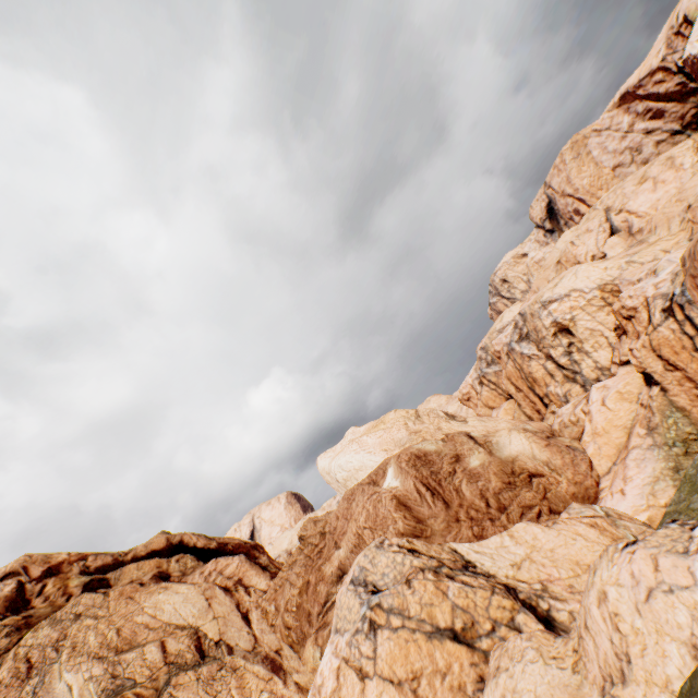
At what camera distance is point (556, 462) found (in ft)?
82.5

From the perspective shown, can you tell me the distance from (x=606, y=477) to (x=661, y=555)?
19.4 metres

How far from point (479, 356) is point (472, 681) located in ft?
176

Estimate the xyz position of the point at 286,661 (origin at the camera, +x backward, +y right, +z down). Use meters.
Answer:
(-20.23, -3.64, 18.12)

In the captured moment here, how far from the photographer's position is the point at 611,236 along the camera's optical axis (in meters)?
49.3

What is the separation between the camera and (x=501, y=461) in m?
25.0

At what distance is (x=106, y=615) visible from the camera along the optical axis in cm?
2041

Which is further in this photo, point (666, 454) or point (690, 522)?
point (666, 454)

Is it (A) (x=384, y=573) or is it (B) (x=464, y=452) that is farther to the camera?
(B) (x=464, y=452)

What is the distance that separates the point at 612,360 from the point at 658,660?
92.4ft

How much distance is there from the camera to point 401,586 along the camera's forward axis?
55.3 ft

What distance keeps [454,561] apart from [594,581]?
30.8 feet

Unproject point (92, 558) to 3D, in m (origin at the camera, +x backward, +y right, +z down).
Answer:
(-27.06, -19.92, 16.28)

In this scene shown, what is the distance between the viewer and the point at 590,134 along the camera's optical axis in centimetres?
7638

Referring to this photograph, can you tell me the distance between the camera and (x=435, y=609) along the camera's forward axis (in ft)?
52.2

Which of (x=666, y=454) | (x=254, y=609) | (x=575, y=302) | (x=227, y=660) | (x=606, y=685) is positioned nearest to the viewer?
(x=606, y=685)

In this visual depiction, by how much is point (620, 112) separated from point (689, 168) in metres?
40.9

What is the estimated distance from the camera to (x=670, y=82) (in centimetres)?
5797

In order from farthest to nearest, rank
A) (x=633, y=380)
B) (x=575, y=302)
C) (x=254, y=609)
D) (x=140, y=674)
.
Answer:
(x=575, y=302) > (x=633, y=380) > (x=254, y=609) > (x=140, y=674)

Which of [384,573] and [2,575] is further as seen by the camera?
[2,575]

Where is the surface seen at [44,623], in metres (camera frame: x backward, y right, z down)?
(-19.44, -16.98, 15.28)

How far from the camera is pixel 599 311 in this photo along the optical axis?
36656mm

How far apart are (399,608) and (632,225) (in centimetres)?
5512
